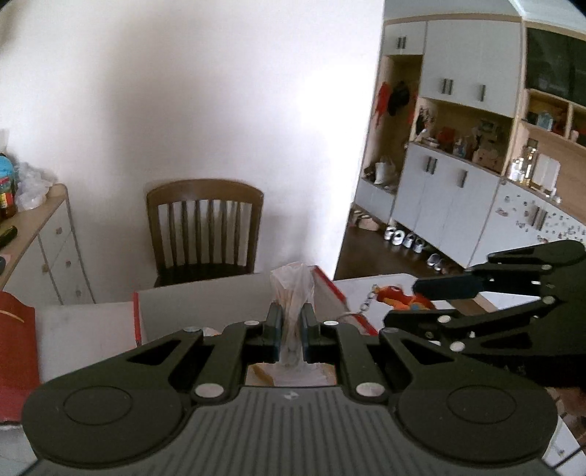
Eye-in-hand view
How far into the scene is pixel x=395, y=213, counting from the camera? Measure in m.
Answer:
Along the camera's viewing axis, pixel x=395, y=213 is 2.52m out.
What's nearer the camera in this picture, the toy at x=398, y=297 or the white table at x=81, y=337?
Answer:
Measured from the camera, the closer of the toy at x=398, y=297 and the white table at x=81, y=337 is the toy.
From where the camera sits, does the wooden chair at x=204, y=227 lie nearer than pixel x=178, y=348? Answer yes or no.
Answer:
No
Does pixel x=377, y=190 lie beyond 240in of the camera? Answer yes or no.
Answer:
No
